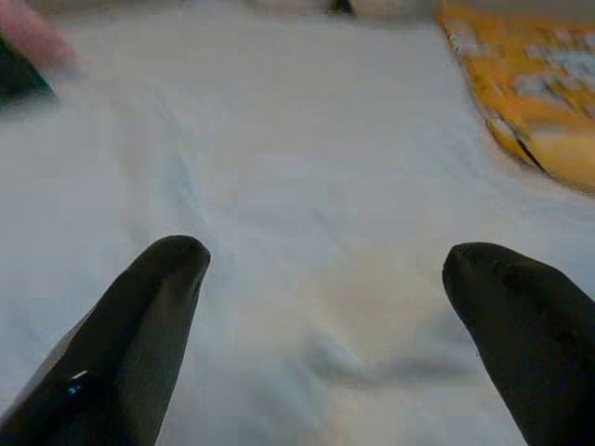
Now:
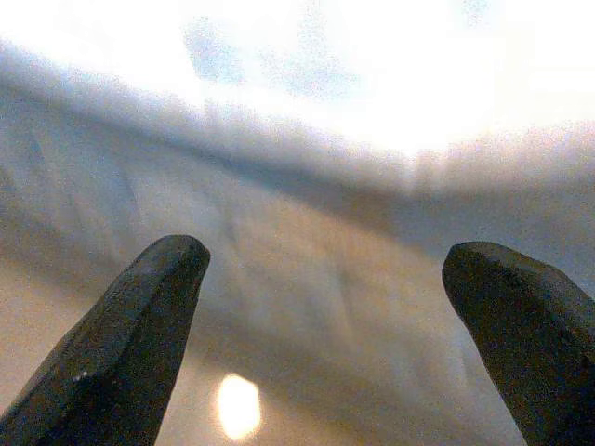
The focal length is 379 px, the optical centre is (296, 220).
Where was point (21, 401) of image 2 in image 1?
on the gripper
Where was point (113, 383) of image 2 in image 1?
on the gripper
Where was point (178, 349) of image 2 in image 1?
on the gripper
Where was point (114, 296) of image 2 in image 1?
on the gripper
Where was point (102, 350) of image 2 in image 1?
on the gripper
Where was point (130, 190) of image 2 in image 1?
out of view
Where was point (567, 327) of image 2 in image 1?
on the gripper
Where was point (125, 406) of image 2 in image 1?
on the gripper
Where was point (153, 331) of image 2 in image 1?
on the gripper
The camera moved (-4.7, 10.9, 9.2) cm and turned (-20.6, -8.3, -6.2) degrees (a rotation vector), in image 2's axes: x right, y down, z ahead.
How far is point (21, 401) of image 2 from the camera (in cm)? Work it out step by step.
Match in image 1: it moves with the camera, so can't triangulate
Estimated depth: about 5.4 cm
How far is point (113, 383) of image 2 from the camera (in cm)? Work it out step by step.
Match in image 1: it moves with the camera, so can't triangulate
Estimated depth: about 5.7 cm
